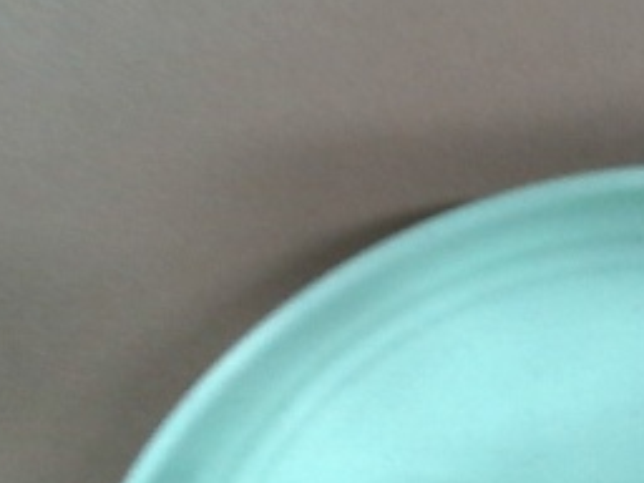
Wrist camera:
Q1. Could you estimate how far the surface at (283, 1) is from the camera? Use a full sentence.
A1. The surface at (283, 1) has a depth from the camera of 6.6 inches.

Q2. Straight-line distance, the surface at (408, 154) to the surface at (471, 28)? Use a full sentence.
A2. From the surface at (408, 154) to the surface at (471, 28) it is 0.9 inches.

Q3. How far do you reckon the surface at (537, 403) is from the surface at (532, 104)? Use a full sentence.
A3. The distance of the surface at (537, 403) from the surface at (532, 104) is about 2.1 inches.

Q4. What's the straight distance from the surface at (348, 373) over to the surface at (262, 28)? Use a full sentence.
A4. distance from the surface at (348, 373) to the surface at (262, 28) is roughly 2.3 inches

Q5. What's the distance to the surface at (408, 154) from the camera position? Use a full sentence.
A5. The range from the camera to the surface at (408, 154) is 6.7 inches.

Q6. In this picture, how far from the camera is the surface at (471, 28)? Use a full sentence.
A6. The camera is separated from the surface at (471, 28) by 6.5 inches.

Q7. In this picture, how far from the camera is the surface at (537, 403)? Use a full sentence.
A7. The depth of the surface at (537, 403) is 6.7 inches.

